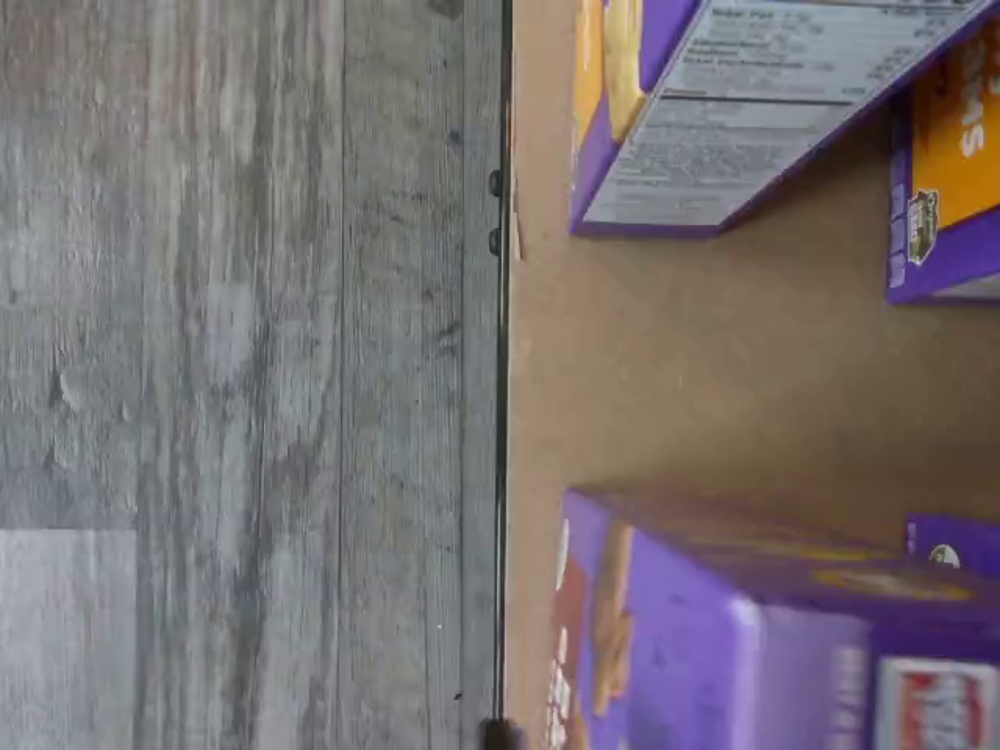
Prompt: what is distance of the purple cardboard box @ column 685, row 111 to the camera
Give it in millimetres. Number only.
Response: 184

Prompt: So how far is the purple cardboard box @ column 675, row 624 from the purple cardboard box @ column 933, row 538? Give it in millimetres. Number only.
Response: 181

